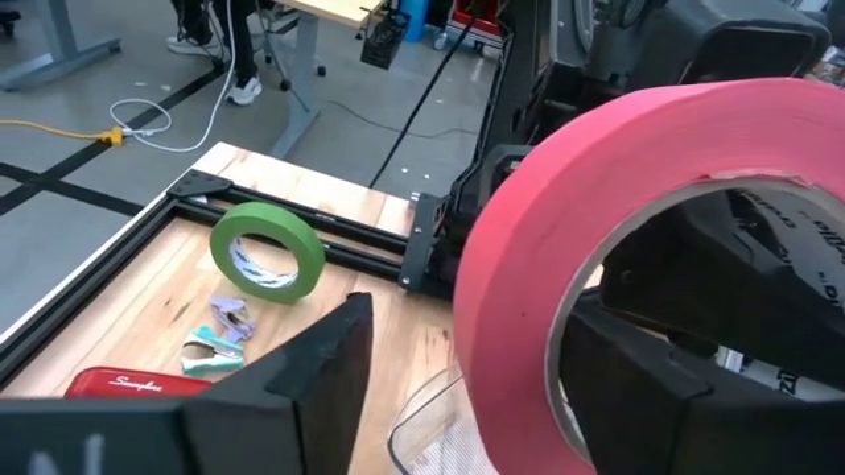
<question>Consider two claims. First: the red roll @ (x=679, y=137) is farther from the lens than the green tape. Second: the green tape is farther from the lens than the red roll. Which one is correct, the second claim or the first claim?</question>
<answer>The second claim.</answer>
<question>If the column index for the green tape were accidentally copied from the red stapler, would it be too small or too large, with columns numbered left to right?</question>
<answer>Too small.</answer>
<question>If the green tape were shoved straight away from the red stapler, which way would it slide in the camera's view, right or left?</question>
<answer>Right.</answer>
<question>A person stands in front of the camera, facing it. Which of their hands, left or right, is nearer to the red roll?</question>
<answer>Left.</answer>
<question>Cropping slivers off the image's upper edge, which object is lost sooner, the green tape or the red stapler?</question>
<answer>The green tape.</answer>
